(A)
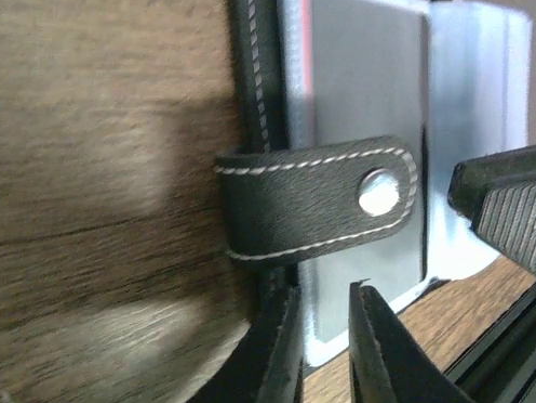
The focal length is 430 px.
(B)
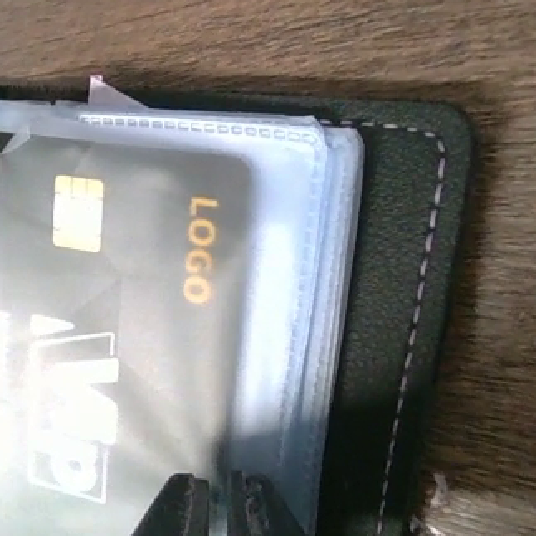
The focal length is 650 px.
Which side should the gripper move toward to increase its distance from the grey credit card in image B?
right
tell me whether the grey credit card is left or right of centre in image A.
right
